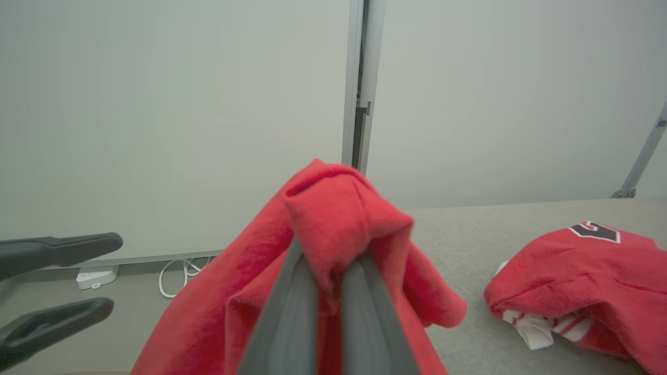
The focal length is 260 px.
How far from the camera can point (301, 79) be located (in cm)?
59.0

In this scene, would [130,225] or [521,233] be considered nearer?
[521,233]

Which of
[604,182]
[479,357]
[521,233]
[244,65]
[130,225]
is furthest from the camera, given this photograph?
[604,182]

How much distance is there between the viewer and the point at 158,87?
54.0 cm

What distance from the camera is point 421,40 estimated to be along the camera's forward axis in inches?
23.60

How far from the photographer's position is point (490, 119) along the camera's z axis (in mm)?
727

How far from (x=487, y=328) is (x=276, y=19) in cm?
62.8

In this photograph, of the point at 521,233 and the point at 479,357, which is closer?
the point at 479,357

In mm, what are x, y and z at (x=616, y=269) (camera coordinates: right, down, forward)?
(226, 67, 190)

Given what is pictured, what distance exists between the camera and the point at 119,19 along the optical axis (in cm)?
47.4

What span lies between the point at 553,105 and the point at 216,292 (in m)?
1.006

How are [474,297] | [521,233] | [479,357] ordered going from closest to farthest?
1. [479,357]
2. [474,297]
3. [521,233]

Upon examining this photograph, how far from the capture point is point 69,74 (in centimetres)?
49.4

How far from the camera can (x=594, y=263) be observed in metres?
0.192

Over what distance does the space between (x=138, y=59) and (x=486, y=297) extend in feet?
2.356

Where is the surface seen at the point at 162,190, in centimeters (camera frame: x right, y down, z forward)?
(-43.6, 1.4, 64.1)

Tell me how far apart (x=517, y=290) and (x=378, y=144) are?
526 mm

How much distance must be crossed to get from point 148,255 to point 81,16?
591mm

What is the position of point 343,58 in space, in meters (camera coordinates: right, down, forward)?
(0.024, -0.296, 0.587)

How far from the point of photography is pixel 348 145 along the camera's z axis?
687 mm

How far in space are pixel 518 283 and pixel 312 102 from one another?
1.758 feet

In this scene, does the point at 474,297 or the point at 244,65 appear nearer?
the point at 474,297

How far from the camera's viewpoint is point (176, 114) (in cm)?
57.0
